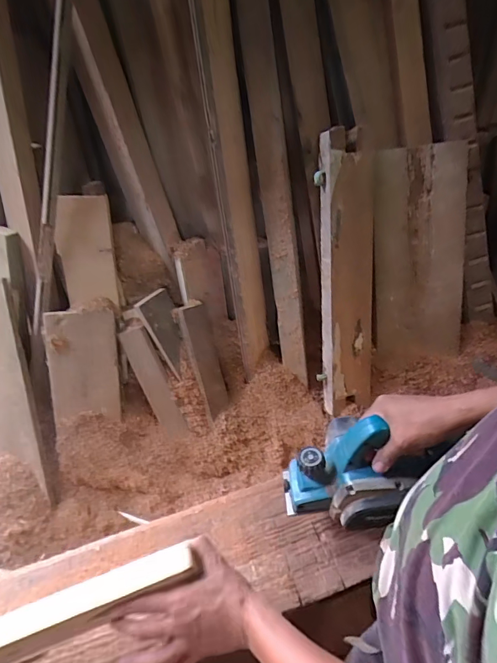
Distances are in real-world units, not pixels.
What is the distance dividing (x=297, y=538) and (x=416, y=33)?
119.9 cm

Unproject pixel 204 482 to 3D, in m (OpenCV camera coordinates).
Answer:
(-0.136, 0.461, 1.298)

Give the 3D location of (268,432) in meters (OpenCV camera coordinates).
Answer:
(0.060, 0.309, 1.298)

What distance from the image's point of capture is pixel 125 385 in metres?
1.29

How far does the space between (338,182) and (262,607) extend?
3.078 feet

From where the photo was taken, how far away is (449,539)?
0.31m

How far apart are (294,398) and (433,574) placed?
1.00m

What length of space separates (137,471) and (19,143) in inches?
37.55

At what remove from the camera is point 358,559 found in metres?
0.66

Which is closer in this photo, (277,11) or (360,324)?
(277,11)

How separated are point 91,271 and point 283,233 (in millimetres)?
560

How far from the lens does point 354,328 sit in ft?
3.96

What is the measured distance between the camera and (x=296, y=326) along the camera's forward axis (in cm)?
127.9

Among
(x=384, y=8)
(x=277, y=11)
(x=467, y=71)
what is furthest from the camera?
(x=467, y=71)

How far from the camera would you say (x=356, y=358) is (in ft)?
4.09

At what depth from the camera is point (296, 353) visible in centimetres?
130.2

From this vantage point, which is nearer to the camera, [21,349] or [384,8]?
[384,8]

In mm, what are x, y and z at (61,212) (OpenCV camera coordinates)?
(-500, -317, 1129)

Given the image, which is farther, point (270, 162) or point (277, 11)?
point (270, 162)

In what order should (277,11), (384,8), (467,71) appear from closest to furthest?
(277,11), (384,8), (467,71)

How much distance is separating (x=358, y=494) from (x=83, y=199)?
1.00 metres

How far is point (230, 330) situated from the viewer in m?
1.36

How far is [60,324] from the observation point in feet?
3.96
